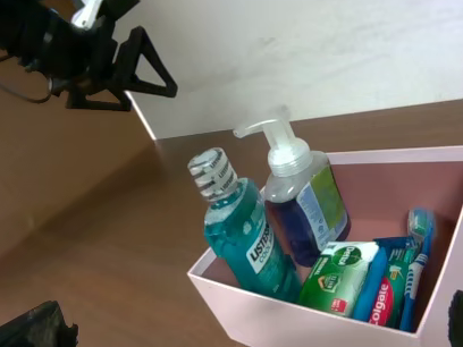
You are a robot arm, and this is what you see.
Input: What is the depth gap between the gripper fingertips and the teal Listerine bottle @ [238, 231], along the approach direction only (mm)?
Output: 181 millimeters.
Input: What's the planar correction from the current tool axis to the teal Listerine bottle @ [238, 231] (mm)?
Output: 4 millimeters left and 84 millimeters down.
